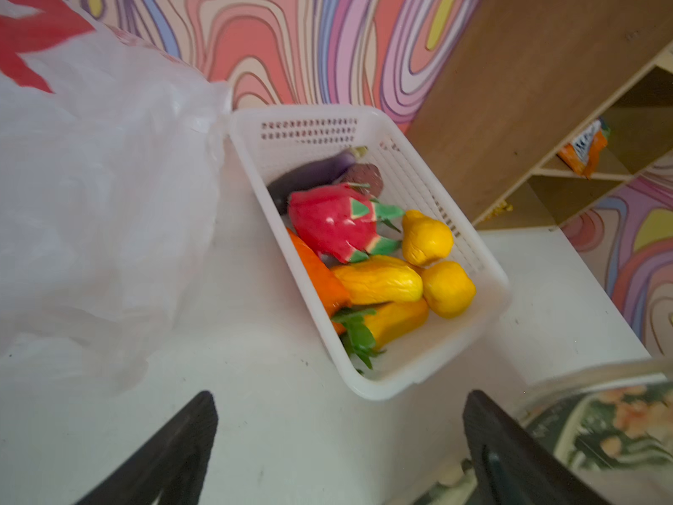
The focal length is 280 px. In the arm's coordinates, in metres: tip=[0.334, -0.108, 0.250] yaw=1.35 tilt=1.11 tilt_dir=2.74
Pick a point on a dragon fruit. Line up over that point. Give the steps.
Dragon fruit: pixel (336, 216)
Where the gripper would land: (253, 446)
Offset right in the image: about 0.049 m
Offset up in the image: about 0.208 m
Image right, in the arm's axes = (cos(yaw), sin(yaw)) = (cos(1.35), sin(1.35)) = (0.219, 0.976)
Image up, in the arm's axes = (-sin(yaw), cos(yaw)) = (-0.976, 0.219)
Move = offset right * image right + offset up * image up = 0.049 * (0.219, 0.976) + 0.208 * (-0.976, 0.219) = (-0.192, 0.093) m
Goal = tip + move = (0.334, -0.108) + (-0.192, 0.093) = (0.142, -0.015) m
Length of the move = sqrt((-0.192)^2 + 0.093^2) = 0.213 m
Lined up before the move (within 0.02 m)? 0.213 >= 0.02, so no
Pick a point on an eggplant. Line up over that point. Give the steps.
Eggplant: pixel (319, 172)
Where the gripper would land: (253, 446)
Offset right in the image: about 0.036 m
Offset up in the image: about 0.319 m
Image right, in the arm's axes = (cos(yaw), sin(yaw)) = (cos(1.35), sin(1.35)) = (0.219, 0.976)
Image up, in the arm's axes = (-sin(yaw), cos(yaw)) = (-0.976, 0.219)
Move = offset right * image right + offset up * image up = 0.036 * (0.219, 0.976) + 0.319 * (-0.976, 0.219) = (-0.303, 0.105) m
Goal = tip + move = (0.334, -0.108) + (-0.303, 0.105) = (0.031, -0.003) m
Length of the move = sqrt((-0.303)^2 + 0.105^2) = 0.321 m
Lined up before the move (within 0.02 m)? 0.321 >= 0.02, so no
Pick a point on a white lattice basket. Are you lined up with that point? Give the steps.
White lattice basket: pixel (283, 135)
Where the gripper would land: (253, 446)
Offset right in the image: about -0.025 m (measured parallel to the ground, though from here the point appears right of the landing spot)
Offset up in the image: about 0.344 m
Image right, in the arm's axes = (cos(yaw), sin(yaw)) = (cos(1.35), sin(1.35)) = (0.219, 0.976)
Image up, in the arm's axes = (-sin(yaw), cos(yaw)) = (-0.976, 0.219)
Move = offset right * image right + offset up * image up = -0.025 * (0.219, 0.976) + 0.344 * (-0.976, 0.219) = (-0.341, 0.051) m
Goal = tip + move = (0.334, -0.108) + (-0.341, 0.051) = (-0.007, -0.057) m
Length of the move = sqrt((-0.341)^2 + 0.051^2) = 0.345 m
Lined up (within 0.02 m)? 0.345 >= 0.02, so no
